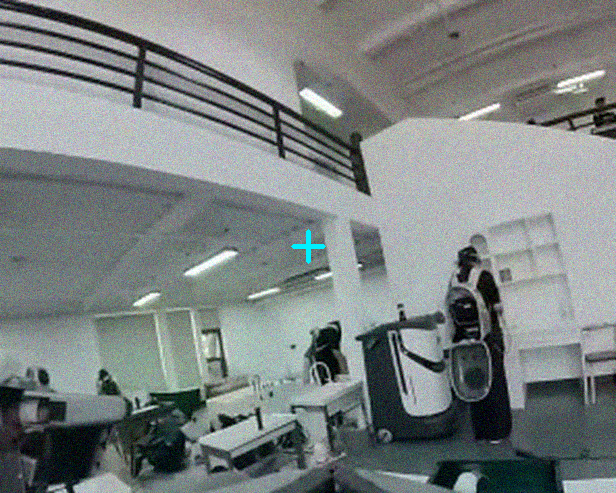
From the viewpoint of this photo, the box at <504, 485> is 42 centimetres away.
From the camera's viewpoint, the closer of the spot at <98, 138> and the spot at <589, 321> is the spot at <98, 138>.
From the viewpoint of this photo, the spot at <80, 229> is 287 centimetres away.
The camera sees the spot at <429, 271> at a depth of 352 centimetres.
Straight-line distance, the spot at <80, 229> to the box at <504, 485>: 368 centimetres.
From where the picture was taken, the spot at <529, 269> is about 277 centimetres away.
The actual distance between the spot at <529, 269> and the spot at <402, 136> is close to 228 centimetres.
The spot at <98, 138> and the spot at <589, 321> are 422 centimetres apart.
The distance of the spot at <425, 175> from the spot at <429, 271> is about 117 centimetres.
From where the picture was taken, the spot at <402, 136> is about 399 centimetres away.
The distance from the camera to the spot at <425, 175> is 371 centimetres.
